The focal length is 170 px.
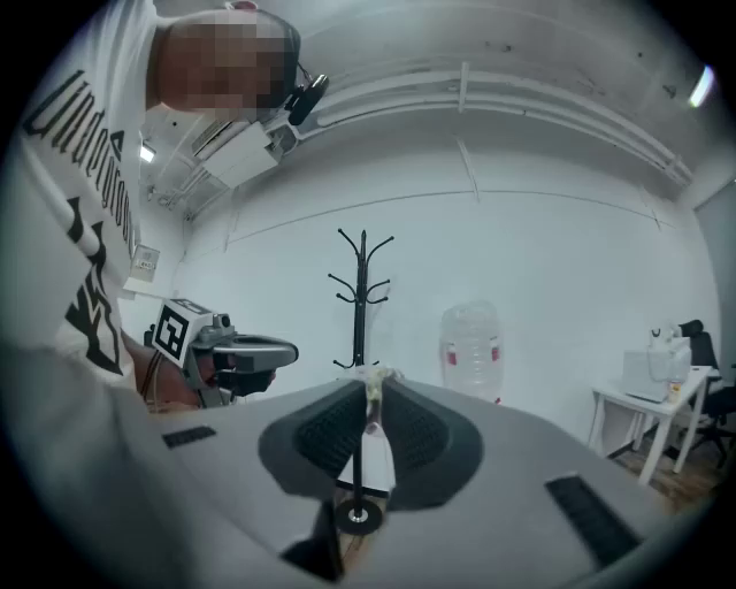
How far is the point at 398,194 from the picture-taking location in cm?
118.8

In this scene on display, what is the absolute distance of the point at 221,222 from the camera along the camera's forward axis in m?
1.951

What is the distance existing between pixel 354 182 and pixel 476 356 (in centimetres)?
150.8

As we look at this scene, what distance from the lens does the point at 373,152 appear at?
4.455 feet

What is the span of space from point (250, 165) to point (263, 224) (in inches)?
29.64

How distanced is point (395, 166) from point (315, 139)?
4.168 feet

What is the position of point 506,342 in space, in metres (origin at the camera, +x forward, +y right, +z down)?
(0.814, 0.757, 0.278)

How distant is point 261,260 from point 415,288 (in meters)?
1.408

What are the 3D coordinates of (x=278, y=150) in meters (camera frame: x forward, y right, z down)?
(1.447, -1.010, -1.556)

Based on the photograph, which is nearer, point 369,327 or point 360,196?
point 369,327

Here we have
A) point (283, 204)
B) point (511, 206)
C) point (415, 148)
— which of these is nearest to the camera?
point (511, 206)

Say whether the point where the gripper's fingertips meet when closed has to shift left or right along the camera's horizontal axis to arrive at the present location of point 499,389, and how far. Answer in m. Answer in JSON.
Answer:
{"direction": "right", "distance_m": 0.592}

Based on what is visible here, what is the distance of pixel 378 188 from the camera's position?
125.1 cm

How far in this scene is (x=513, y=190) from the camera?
37.07 inches

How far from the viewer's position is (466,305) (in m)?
0.695

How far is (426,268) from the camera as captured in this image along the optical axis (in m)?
1.031

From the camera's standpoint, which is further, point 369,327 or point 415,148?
point 415,148

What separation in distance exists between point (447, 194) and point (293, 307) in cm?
139.7

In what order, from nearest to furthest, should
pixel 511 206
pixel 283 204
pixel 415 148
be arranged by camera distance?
pixel 511 206, pixel 415 148, pixel 283 204

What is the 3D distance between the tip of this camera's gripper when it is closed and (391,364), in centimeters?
95.0

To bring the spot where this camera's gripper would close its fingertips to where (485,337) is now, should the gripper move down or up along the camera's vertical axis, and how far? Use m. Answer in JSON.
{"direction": "down", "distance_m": 0.133}

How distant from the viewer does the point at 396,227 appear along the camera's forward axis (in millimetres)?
1142

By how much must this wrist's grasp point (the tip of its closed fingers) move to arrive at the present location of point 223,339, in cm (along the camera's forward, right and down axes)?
(8.1, -19.1, 1.0)

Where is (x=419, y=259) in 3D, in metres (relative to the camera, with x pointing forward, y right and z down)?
(1.054, 0.297, -0.208)

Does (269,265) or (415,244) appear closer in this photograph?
(415,244)

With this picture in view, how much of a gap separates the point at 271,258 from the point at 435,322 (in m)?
1.438

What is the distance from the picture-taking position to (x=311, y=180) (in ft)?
4.943
